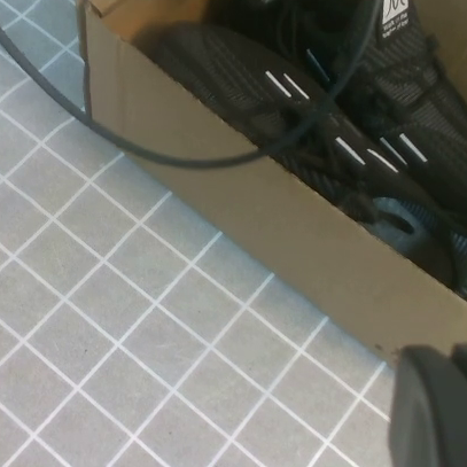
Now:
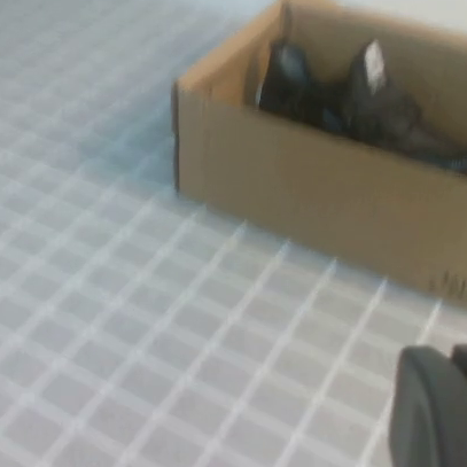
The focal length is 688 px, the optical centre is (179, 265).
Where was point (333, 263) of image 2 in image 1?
[268, 279]
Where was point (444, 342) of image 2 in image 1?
[369, 430]
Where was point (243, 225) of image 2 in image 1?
[168, 196]
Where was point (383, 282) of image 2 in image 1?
[323, 321]
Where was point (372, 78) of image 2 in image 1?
[386, 19]
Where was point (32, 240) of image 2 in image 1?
out of view
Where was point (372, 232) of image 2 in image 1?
[318, 273]
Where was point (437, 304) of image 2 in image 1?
[379, 368]
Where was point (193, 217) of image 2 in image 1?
[103, 170]
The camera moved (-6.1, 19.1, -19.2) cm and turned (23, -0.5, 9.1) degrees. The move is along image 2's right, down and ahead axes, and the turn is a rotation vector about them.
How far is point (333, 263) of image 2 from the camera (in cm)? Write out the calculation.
Same point in image 1: (268, 279)
Lens distortion: small
With the camera's turn undone = (268, 279) rotated by (-23, 0.5, -9.1) degrees = (307, 556)
Shift in y = 556 − 263 = 293 px
Pixels from centre = 556 − 265 = 291 px
Depth = (focal length × move down − pixels from centre × move ahead) ÷ shift = (688 × 19.1 − 291 × (-19.2)) ÷ 293 = (13140.8 − (-5587.2)) ÷ 293 = 18728 ÷ 293 = 63.9 cm
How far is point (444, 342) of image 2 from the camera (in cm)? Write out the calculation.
Same point in image 1: (369, 430)
Lens distortion: small
With the camera's turn undone = (369, 430) rotated by (-23, 0.5, -9.1) degrees = (467, 730)
Shift in y = 730 − 342 = 388 px
Pixels from centre = 730 − 265 = 465 px
Depth = (focal length × move down − pixels from centre × move ahead) ÷ shift = (688 × 19.1 − 465 × (-19.2)) ÷ 388 = (13140.8 − (-8928)) ÷ 388 = 22068.8 ÷ 388 = 56.9 cm
